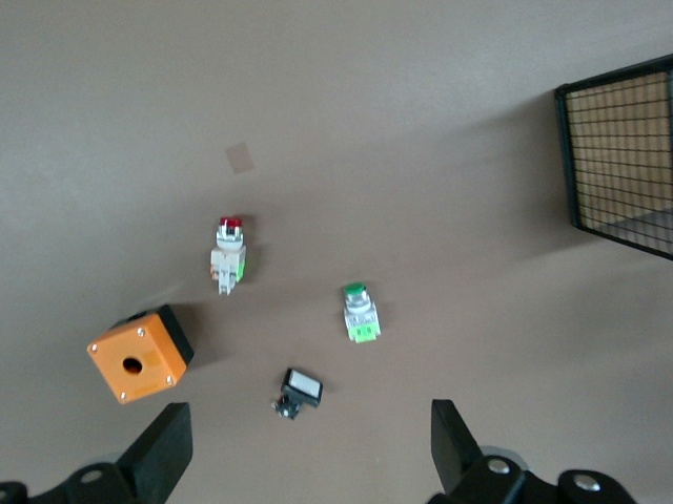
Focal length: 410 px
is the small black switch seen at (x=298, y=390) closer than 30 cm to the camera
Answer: No
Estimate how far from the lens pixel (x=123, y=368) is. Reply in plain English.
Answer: The camera sees pixel (x=123, y=368) at a depth of 43.9 cm.
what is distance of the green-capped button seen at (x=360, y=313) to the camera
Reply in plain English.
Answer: Measured from the camera, the green-capped button seen at (x=360, y=313) is 46.7 cm away.
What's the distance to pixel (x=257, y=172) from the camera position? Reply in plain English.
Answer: Looking through the camera, pixel (x=257, y=172) is about 44.6 cm away.
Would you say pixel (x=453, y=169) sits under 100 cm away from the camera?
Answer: Yes
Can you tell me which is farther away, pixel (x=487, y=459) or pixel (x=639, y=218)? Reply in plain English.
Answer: Of the two, pixel (x=487, y=459) and pixel (x=639, y=218), the farther is pixel (x=639, y=218).
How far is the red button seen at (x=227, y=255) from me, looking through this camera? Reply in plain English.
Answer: Looking through the camera, the red button seen at (x=227, y=255) is about 43.8 cm away.
